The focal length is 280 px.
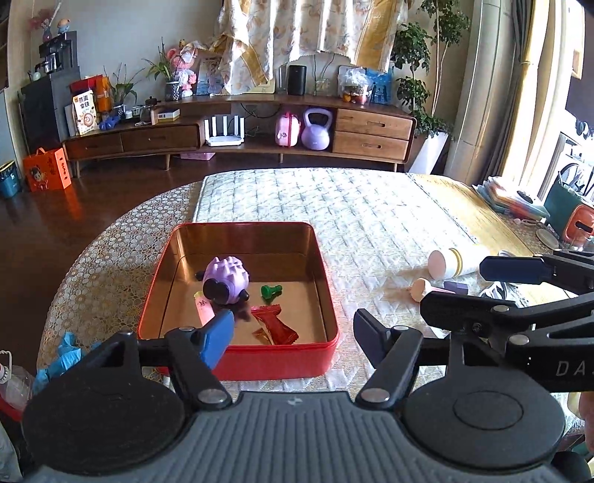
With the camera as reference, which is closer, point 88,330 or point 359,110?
point 88,330

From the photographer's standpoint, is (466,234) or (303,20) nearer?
(466,234)

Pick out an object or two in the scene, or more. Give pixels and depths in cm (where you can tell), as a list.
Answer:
- orange case (579, 223)
- red tin box (238, 358): 22.0 cm
- white bottle (451, 263): 35.3 cm
- purple block (455, 287)
- wooden sideboard (238, 130): 173.9 cm
- pink tube (205, 306): 29.2 cm

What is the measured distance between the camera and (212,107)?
1.59 m

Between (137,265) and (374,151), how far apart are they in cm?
162.5

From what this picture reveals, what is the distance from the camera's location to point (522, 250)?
0.46 metres

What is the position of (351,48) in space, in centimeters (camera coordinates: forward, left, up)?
(138.8, -35.7, 124.5)

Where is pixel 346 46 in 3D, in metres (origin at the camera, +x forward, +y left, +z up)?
(1.362, -0.326, 1.238)

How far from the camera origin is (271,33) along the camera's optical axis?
1345 mm

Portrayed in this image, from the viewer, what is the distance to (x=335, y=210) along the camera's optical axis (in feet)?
1.67

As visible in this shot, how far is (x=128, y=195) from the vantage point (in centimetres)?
147.3

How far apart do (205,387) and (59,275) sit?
139.4cm

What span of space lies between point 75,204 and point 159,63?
1088 millimetres

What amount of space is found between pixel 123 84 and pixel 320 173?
6.291 feet

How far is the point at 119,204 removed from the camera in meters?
1.39

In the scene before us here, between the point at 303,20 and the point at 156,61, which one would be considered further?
the point at 156,61

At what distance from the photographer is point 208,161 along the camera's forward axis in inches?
72.41

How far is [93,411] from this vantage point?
4.3 cm
